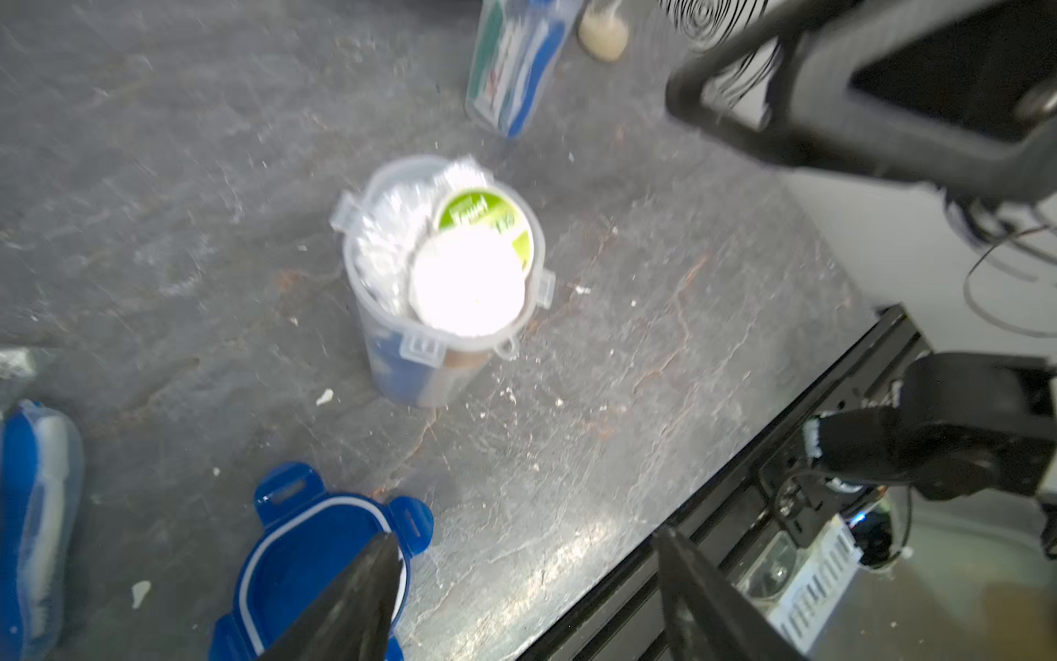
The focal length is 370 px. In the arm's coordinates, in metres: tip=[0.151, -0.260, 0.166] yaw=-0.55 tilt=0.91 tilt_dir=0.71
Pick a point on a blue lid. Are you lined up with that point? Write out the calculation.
Blue lid: at (321, 526)
Going straight down, the gripper lands at: (434, 516)
Error right in the image ≈ -0.062 m
Error up in the image ≈ -0.004 m
Image right, in the arm's axes = (cos(yaw), sin(yaw)) = (cos(-0.55), sin(-0.55)) = (0.853, -0.523)
Image up, in the arm's axes = (-sin(yaw), cos(yaw)) = (0.523, 0.853)
Move = error right × image right + error up × image up = -0.062 × (0.853, -0.523) + (-0.004) × (0.523, 0.853) = (-0.055, 0.029) m
Target = tip + move = (0.151, -0.260) + (-0.055, 0.029) = (0.096, -0.231) m
Distance to move = √((-0.055)² + 0.029²) = 0.062 m
Lined up (within 0.02 m)? 0.062 ≥ 0.02, so no
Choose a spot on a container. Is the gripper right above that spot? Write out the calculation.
Container: at (523, 28)
Going straight down, the gripper lands at: (434, 516)
Error right in the image ≈ 0.026 m
Error up in the image ≈ 0.322 m
Image right, in the arm's axes = (cos(yaw), sin(yaw)) = (cos(-0.55), sin(-0.55)) = (0.853, -0.523)
Image up, in the arm's axes = (-sin(yaw), cos(yaw)) = (0.523, 0.853)
Move = error right × image right + error up × image up = 0.026 × (0.853, -0.523) + 0.322 × (0.523, 0.853) = (0.191, 0.261) m
Target = tip + move = (0.151, -0.260) + (0.191, 0.261) = (0.342, 0.001) m
Distance to move = √(0.191² + 0.261²) = 0.323 m
Lined up (within 0.02 m)? 0.323 ≥ 0.02, so no
